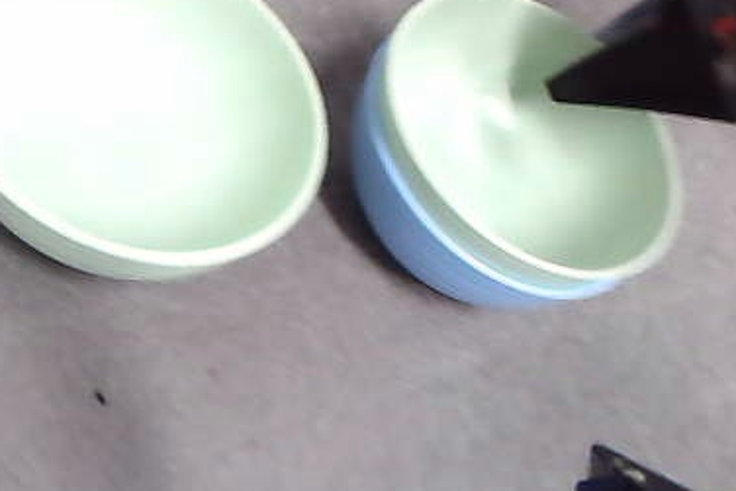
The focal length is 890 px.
To set a cup down as far from the pale green round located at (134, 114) as possible, which side of the image should it go on, right or left? Right
Suppose you trimmed away the right half of the picture. Would most of the pale green round remain? Yes
